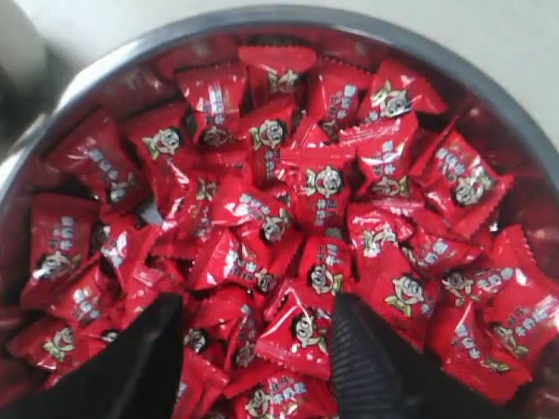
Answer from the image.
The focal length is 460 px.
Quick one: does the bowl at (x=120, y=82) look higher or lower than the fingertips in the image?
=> higher
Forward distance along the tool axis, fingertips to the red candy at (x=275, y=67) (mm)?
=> 81 mm
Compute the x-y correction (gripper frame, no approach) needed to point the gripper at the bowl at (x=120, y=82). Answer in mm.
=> left by 52 mm; up by 54 mm
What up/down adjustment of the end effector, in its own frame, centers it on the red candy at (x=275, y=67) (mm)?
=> up by 59 mm
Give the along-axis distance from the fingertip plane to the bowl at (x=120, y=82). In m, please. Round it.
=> 0.08 m
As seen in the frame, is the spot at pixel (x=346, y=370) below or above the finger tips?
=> below
